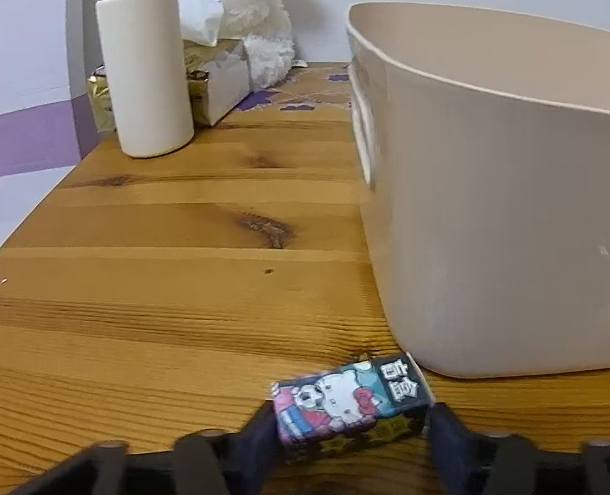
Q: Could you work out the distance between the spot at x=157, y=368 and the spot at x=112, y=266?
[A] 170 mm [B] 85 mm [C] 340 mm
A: [B] 85 mm
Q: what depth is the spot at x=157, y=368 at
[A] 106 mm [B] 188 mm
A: [B] 188 mm
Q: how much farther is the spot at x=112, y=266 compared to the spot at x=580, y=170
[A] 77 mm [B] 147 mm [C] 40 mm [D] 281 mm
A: [B] 147 mm
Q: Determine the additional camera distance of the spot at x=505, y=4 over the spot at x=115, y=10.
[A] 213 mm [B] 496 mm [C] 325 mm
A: [A] 213 mm
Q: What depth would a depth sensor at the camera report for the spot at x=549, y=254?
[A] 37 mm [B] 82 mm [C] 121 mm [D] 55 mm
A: [C] 121 mm
